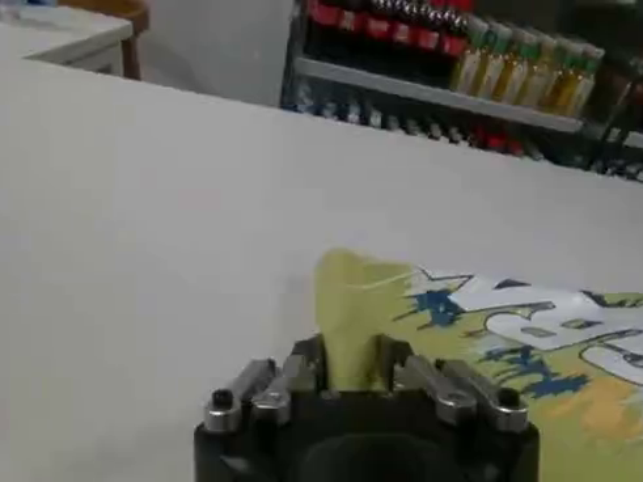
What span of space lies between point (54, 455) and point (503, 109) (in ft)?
4.499

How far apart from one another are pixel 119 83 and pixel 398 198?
0.371 meters

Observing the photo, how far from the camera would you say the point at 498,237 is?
391 mm

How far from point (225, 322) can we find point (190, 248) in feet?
0.235

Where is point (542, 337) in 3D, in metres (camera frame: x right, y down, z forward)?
(0.139, 0.061, 0.269)

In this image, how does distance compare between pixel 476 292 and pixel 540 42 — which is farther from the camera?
pixel 540 42

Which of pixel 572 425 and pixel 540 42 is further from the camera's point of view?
pixel 540 42

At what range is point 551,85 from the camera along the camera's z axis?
1.289 meters

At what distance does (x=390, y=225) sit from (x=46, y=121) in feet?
1.079

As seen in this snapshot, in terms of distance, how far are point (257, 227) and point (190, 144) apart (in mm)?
151

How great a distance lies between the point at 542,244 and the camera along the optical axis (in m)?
0.400

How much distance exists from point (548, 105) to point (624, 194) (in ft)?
2.887

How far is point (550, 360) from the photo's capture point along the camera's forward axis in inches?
9.97

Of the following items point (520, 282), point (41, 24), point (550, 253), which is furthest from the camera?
point (41, 24)

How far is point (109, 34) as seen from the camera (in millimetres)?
757

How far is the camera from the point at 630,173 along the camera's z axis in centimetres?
147.0

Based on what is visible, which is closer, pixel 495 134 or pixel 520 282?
pixel 520 282

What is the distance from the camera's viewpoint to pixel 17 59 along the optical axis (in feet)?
1.740

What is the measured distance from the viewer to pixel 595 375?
24.8 cm

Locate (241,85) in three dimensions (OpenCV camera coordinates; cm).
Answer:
(-33.3, -64.5, 180.8)

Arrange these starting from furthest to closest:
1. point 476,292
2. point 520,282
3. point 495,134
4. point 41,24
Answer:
point 495,134 → point 41,24 → point 520,282 → point 476,292

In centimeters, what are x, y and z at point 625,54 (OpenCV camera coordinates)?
(86.0, -52.9, 121.2)

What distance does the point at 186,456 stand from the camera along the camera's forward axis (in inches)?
6.72
